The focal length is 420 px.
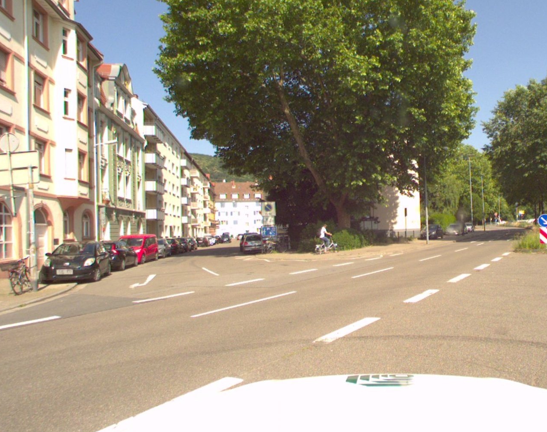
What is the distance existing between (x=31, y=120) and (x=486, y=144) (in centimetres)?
3069

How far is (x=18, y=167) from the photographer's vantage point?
15.3 metres

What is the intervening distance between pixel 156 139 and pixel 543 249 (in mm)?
39387

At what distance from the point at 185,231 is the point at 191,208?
6888 mm

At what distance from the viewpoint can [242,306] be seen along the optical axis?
8.84 m

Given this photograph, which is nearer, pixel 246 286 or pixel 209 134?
pixel 246 286

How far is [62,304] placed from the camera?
38.9ft

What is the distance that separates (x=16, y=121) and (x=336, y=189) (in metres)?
16.6

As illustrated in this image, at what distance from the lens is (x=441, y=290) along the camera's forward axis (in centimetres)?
857

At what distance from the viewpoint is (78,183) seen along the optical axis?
27156 millimetres

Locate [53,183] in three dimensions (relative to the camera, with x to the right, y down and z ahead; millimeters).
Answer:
(-11244, -1717, 25967)

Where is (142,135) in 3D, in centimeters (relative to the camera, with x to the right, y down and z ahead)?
(-1209, -786, 4533)

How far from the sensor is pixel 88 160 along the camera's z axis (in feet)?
102

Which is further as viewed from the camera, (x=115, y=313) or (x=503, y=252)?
(x=503, y=252)

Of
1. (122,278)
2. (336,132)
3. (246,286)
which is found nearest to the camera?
(246,286)

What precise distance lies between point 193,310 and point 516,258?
11977 mm

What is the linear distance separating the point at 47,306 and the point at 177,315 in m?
5.16

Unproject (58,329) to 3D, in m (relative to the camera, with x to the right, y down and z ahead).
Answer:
(-3.57, 1.95, 8.39)

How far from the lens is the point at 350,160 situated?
78.4 ft

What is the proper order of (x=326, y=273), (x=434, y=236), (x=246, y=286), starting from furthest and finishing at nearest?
(x=434, y=236), (x=326, y=273), (x=246, y=286)

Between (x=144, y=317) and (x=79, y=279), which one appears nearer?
(x=144, y=317)

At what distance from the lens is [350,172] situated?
79.8ft

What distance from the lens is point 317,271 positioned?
1534cm
